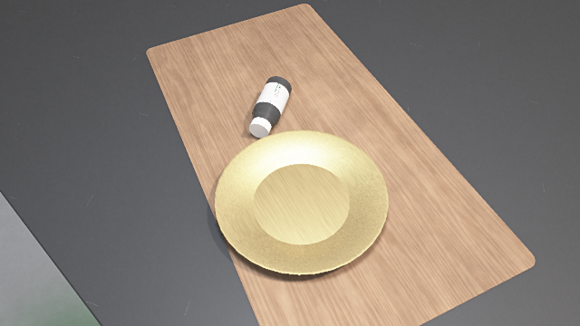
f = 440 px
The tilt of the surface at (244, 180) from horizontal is 23 degrees.
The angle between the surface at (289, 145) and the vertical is 65 degrees.
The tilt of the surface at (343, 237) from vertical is 69 degrees.
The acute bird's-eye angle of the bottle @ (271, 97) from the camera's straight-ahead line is 19 degrees.
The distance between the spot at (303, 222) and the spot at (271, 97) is 7.9 inches.
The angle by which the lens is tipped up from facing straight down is 38 degrees.
